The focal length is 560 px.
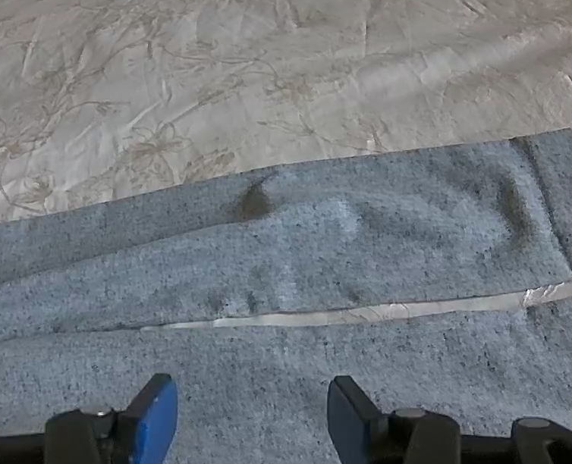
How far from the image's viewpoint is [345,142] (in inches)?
20.35

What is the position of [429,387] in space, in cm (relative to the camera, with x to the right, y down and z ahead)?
(9.3, 9.9, 34.7)

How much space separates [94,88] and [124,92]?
0.149 feet

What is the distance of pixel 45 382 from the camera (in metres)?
0.380

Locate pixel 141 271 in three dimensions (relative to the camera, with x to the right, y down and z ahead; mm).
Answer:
(-116, 31, 448)

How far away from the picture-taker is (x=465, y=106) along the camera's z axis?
1.727 feet

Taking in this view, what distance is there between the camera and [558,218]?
16.93 inches

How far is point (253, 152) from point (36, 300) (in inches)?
9.32

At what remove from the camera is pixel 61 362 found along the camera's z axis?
15.40 inches

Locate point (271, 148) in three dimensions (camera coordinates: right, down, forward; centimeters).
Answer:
(-1.3, -7.8, 52.4)

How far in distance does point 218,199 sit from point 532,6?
0.468 m

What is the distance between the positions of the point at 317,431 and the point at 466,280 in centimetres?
16.0

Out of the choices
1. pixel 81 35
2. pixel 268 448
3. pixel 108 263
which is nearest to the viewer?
pixel 268 448

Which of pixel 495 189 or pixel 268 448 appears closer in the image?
pixel 268 448

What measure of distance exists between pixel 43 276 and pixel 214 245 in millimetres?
153

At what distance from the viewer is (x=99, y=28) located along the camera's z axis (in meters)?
0.738

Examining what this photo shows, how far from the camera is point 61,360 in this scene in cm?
39.3

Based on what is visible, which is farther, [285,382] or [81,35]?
[81,35]

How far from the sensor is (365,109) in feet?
1.781

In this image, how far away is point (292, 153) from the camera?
517mm

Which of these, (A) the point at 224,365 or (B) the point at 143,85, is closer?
(A) the point at 224,365

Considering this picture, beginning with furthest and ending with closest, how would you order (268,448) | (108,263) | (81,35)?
1. (81,35)
2. (108,263)
3. (268,448)

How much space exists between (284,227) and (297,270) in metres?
0.044
